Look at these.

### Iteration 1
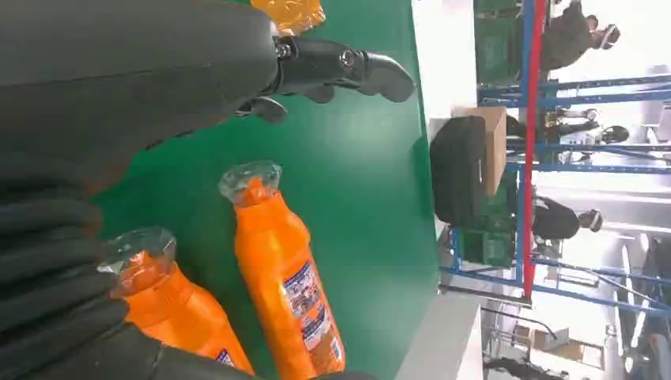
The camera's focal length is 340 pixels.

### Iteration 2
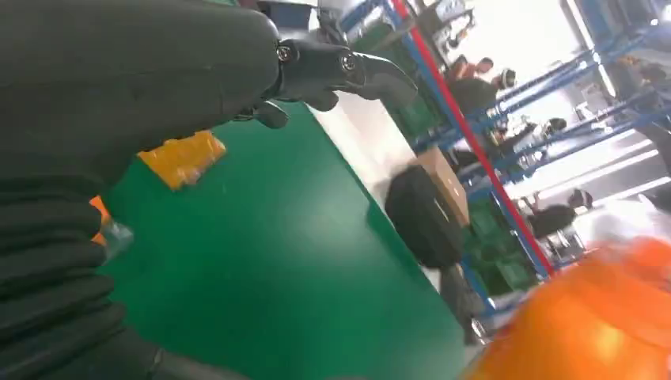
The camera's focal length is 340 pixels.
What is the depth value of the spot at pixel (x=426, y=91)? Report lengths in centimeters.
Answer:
226.4 cm.
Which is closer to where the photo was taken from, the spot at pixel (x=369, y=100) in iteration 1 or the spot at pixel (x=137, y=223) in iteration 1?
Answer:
The spot at pixel (x=137, y=223) in iteration 1.
